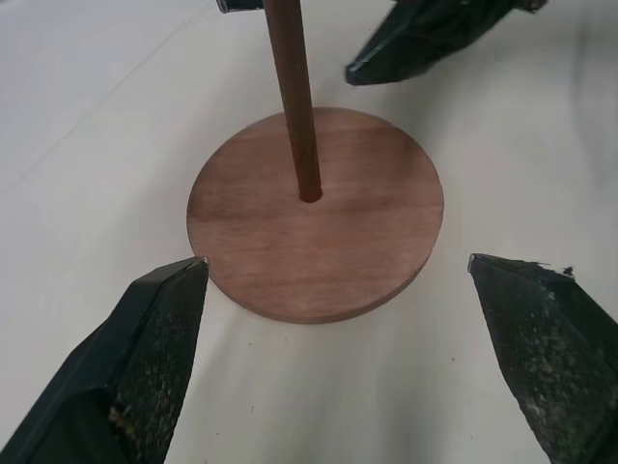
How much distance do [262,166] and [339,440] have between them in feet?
0.489

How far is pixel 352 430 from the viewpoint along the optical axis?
0.159m

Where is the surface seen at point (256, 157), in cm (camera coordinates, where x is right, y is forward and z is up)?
(-3.2, 23.1, 4.7)

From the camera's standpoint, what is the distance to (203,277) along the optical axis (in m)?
0.102

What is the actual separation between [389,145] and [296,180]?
58 mm

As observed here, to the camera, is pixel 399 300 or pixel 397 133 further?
pixel 397 133

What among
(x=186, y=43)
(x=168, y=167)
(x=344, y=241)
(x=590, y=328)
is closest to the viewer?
(x=590, y=328)

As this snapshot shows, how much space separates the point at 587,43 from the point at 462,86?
0.317 feet

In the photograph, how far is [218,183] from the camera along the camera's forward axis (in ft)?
0.733

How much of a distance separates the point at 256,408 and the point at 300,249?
0.077 meters

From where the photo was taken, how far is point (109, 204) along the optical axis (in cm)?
24.0

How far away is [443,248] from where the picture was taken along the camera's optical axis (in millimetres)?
196

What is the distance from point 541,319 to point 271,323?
0.133 metres

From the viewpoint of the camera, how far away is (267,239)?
20.0cm

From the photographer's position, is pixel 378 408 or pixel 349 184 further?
pixel 349 184

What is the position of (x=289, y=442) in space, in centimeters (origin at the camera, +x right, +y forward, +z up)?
(-0.8, 15.9, -8.8)

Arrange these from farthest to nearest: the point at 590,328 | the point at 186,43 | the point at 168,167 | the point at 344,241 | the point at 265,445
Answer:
the point at 186,43, the point at 168,167, the point at 344,241, the point at 265,445, the point at 590,328

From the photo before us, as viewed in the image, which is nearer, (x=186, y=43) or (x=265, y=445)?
(x=265, y=445)

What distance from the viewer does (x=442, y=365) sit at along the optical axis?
16.7 centimetres

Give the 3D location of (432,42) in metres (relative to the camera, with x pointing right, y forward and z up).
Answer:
(0.034, 0.105, 0.054)

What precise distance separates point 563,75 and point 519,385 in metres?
0.248

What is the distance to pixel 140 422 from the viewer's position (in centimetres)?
6.3

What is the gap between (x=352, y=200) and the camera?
20.6 cm
